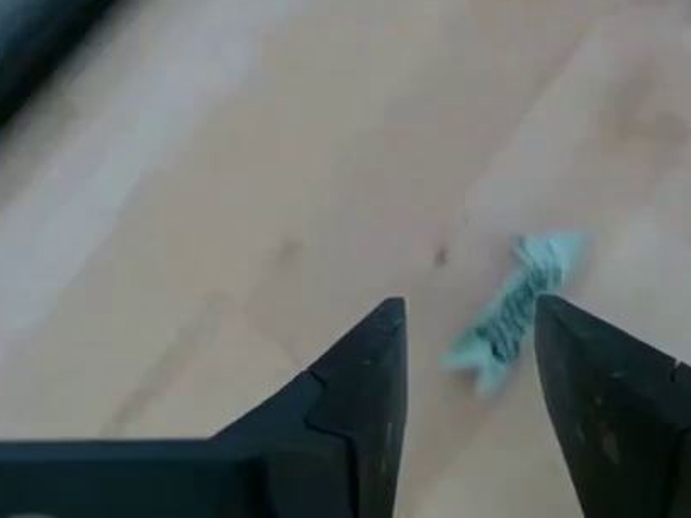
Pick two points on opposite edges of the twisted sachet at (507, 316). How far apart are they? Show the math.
Actual size ≈ 4.9 cm
Edges: (472, 373), (560, 232)
Size in pixels = √((560 - 472)² + (373 - 232)²) = 166 px
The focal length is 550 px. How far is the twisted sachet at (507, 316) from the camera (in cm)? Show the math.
Distance from the camera = focal length × actual size / size in pixels = 550 × 4.9 / 166 = 16.2 cm
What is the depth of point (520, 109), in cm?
18.0
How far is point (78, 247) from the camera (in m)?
0.194
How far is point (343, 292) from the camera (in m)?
0.174
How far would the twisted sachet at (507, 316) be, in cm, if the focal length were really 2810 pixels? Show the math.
Distance from the camera = focal length × actual size / size in pixels = 2810 × 4.9 / 166 = 82.9 cm
